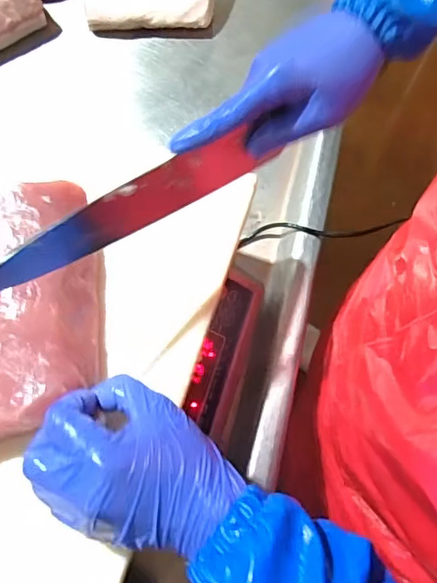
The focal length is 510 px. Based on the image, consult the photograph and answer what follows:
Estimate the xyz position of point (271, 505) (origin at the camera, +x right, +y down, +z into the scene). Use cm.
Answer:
(3.3, 12.5, 34.6)

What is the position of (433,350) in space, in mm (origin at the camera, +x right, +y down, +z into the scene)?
(106, 25, 258)

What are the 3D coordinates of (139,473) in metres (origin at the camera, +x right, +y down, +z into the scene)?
(-0.047, 0.103, 0.335)

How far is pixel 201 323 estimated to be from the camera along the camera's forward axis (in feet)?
1.385

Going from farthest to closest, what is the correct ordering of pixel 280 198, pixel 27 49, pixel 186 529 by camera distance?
pixel 27 49 → pixel 280 198 → pixel 186 529

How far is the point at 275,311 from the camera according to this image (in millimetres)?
560

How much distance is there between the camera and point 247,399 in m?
0.549

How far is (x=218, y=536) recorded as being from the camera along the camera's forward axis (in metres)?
0.339

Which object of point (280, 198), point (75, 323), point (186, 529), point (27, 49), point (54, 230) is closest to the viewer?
point (54, 230)

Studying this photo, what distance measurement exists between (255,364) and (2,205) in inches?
11.84

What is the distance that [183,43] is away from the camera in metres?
0.666

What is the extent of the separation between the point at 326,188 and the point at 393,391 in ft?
1.059

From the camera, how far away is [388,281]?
0.337 meters

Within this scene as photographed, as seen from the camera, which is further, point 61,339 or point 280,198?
point 280,198

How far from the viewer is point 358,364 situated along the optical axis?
1.187 ft

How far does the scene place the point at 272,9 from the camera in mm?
687

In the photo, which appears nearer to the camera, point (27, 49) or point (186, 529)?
point (186, 529)

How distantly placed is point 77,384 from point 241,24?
0.554 m

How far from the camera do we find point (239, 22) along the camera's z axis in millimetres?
672

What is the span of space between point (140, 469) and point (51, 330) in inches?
4.46

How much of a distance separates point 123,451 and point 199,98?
0.464m

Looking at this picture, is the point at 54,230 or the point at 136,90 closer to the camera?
the point at 54,230

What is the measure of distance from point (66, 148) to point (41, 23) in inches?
7.78
